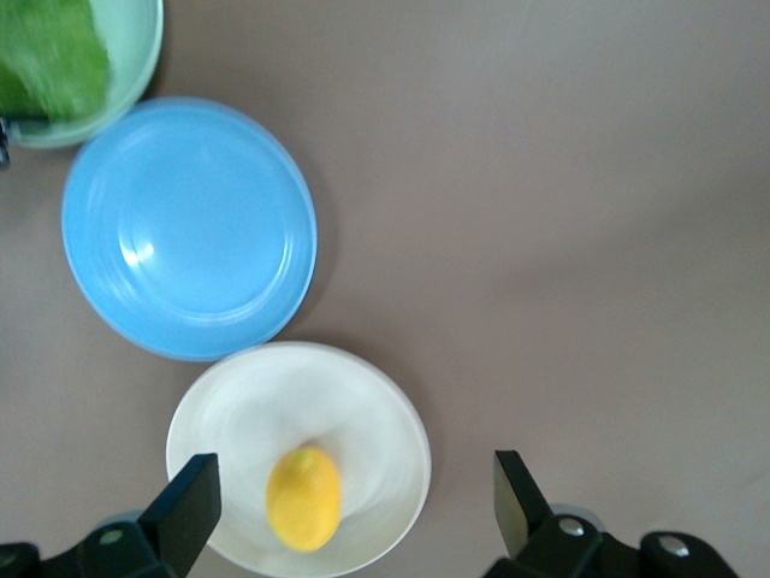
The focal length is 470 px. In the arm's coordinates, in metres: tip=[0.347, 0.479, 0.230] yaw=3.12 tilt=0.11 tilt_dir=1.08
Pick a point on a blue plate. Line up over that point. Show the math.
Blue plate: pixel (188, 217)
Where the gripper would land: (386, 301)
Gap right in the image: about -0.157 m
Gap up in the image: about 0.074 m
Image right, in the arm's axes = (cos(yaw), sin(yaw)) = (cos(3.12), sin(3.12)) = (-1.000, 0.022)
Image up, in the arm's axes = (-sin(yaw), cos(yaw)) = (-0.022, -1.000)
Move = gap right * image right + gap up * image up = -0.157 * (-1.000, 0.022) + 0.074 * (-0.022, -1.000) = (0.155, -0.077) m
New position = tip + move = (0.347, 0.479) + (0.155, -0.077) = (0.502, 0.402) m
Length of the move = sqrt(0.155^2 + (-0.077)^2) = 0.173 m
Already lined up (within 0.02 m)? 0.173 >= 0.02, so no
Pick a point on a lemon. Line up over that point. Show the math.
Lemon: pixel (306, 481)
Where the gripper would land: (386, 301)
Gap right in the image: about -0.064 m
Gap up in the image: about -0.135 m
Image right, in the arm's axes = (cos(yaw), sin(yaw)) = (cos(3.12), sin(3.12)) = (-1.000, 0.022)
Image up, in the arm's axes = (-sin(yaw), cos(yaw)) = (-0.022, -1.000)
Move = gap right * image right + gap up * image up = -0.064 * (-1.000, 0.022) + (-0.135) * (-0.022, -1.000) = (0.067, 0.134) m
New position = tip + move = (0.347, 0.479) + (0.067, 0.134) = (0.414, 0.613) m
Length of the move = sqrt(0.067^2 + 0.134^2) = 0.150 m
Already lined up (within 0.02 m)? 0.150 >= 0.02, so no
